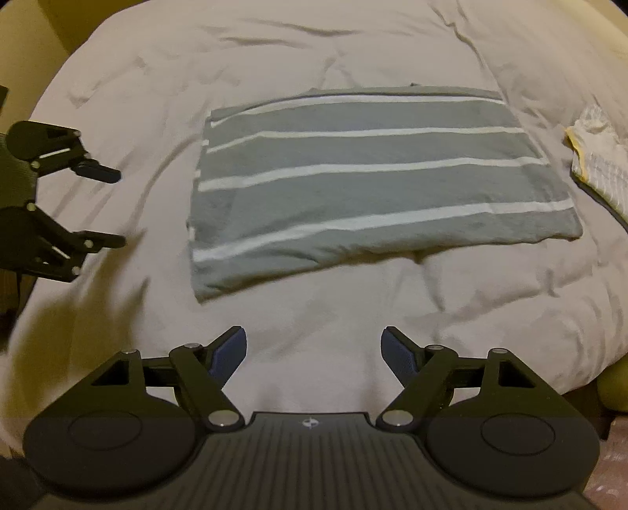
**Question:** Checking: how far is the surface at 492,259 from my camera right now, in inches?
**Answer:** 9.6

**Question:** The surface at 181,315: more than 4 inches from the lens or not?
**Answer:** yep

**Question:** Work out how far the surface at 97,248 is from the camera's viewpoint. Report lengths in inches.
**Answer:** 8.9

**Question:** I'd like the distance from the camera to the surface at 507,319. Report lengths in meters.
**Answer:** 0.228

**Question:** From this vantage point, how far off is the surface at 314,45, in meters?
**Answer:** 0.392

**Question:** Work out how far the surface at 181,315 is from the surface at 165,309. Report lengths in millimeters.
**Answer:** 19

